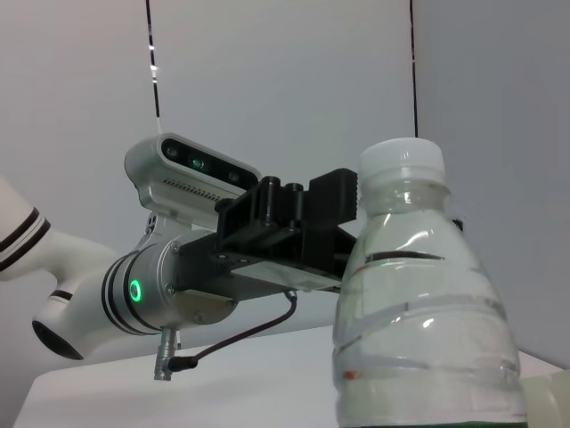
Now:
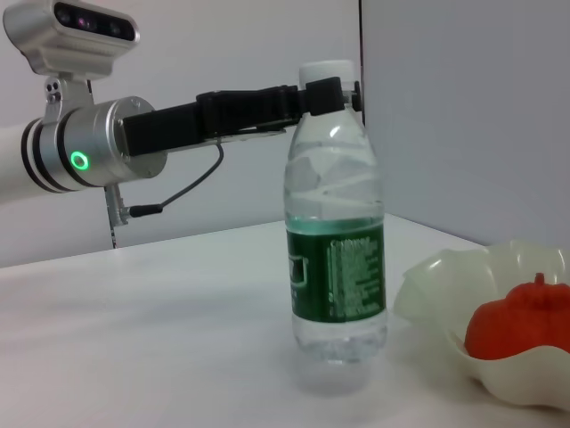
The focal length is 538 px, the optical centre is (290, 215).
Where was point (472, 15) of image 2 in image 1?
[524, 142]
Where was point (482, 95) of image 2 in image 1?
[537, 218]
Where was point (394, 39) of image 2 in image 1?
[448, 158]
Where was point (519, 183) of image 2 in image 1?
out of view
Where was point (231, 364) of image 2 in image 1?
out of view
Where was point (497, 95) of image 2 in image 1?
[553, 219]
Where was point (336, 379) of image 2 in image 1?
out of view
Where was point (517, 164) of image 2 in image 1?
out of view
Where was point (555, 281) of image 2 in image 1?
out of view
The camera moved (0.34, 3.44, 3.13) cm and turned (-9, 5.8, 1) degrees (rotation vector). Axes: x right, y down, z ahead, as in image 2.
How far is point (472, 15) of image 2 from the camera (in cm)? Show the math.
In image 1: (524, 142)
Lens distortion: small
Without the rotation = (524, 142) rotated by (9, -5.8, -1) degrees = (466, 54)
Shift in y = 54 - 15 = 39 px
Pixels from centre = 54 - 215 = -161 px
Depth = (focal length · move down - pixels from centre · move ahead) / shift = (538 · 3.44 - (-161) · 3.13) / 39 = (1850.72 - (-503.93)) / 39 = 2354.65 / 39 = 60.4 cm
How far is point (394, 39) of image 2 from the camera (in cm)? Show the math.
In image 1: (448, 158)
Lens distortion: small
Without the rotation = (448, 158) rotated by (9, -5.8, -1) degrees = (392, 70)
Shift in y = 70 - 39 = 31 px
Pixels from centre = 70 - 215 = -145 px
Depth = (focal length · move down - pixels from centre · move ahead) / shift = (538 · 3.44 - (-145) · 3.13) / 31 = (1850.72 - (-453.85)) / 31 = 2304.57 / 31 = 74.3 cm
